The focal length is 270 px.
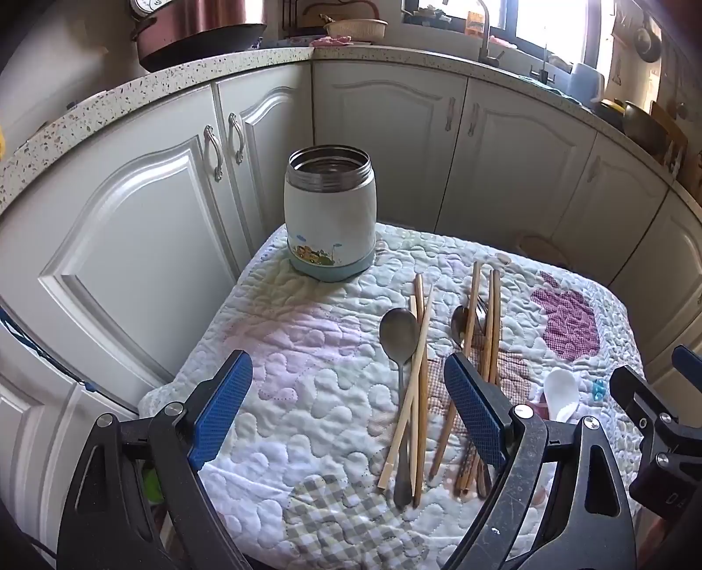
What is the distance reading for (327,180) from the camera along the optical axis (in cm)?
22.5

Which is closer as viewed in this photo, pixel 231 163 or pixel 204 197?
pixel 204 197

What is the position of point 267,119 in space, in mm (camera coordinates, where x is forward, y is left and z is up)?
(525, 185, 392)

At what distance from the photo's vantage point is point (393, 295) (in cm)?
29.4

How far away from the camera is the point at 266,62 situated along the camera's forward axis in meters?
0.396

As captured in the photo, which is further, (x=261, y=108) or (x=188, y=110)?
(x=261, y=108)

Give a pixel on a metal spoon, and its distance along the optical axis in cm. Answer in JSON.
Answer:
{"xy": [399, 337], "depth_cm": 25.2}

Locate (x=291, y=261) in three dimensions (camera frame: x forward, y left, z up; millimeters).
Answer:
(318, 66, 31)

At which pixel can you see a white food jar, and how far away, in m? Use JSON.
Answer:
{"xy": [330, 215], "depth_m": 0.246}

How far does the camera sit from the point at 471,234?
3.040 feet

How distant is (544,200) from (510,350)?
2.541 feet

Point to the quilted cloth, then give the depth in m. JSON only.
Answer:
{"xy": [307, 395], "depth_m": 0.220}

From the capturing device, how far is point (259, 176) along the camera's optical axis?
0.576m

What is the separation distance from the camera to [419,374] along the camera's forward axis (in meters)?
0.230

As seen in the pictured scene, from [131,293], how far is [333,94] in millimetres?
756

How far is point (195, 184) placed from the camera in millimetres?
381

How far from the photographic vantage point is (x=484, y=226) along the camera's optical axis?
0.882 metres

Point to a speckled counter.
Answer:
(132, 92)

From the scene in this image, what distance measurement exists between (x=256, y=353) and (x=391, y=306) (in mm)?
147

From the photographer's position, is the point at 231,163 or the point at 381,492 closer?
the point at 381,492

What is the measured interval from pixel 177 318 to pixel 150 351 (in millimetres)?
80
